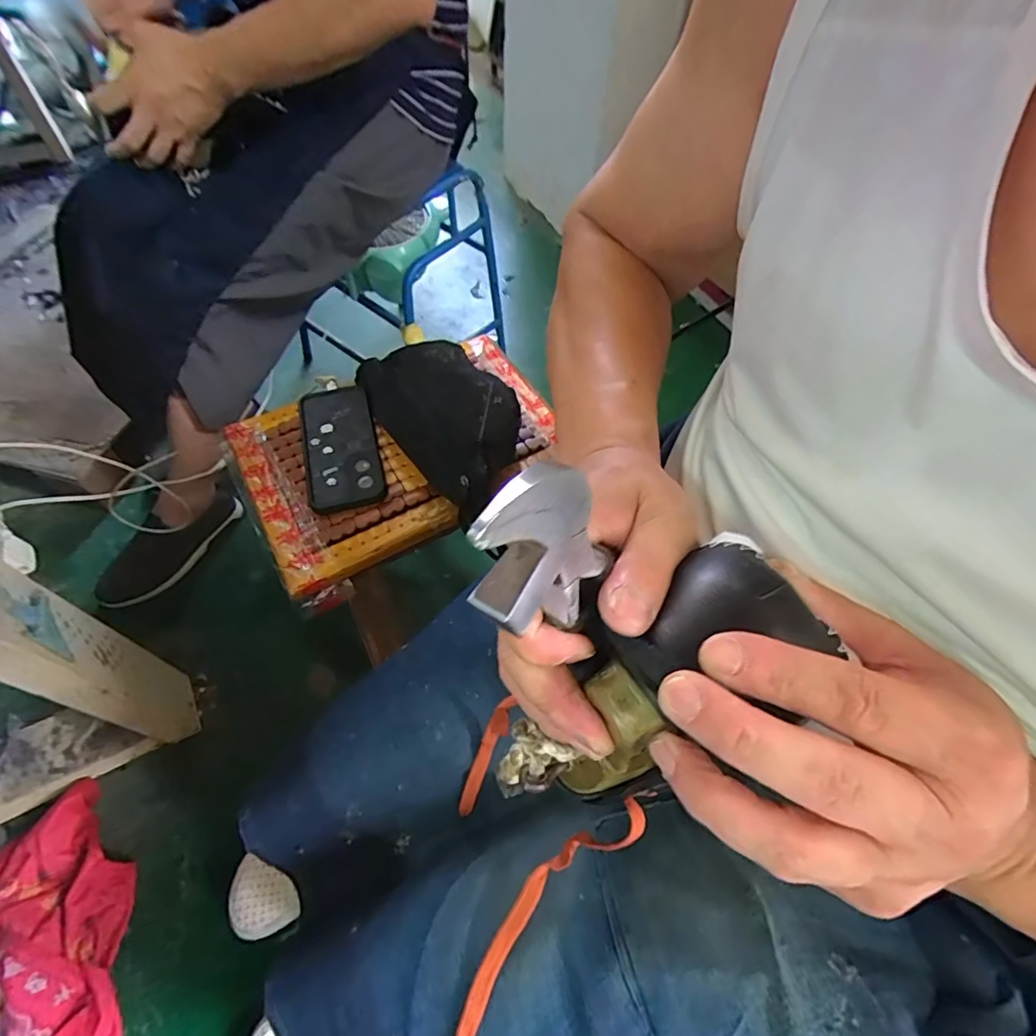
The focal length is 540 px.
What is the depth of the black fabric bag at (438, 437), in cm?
59.7
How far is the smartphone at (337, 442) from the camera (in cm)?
60.6
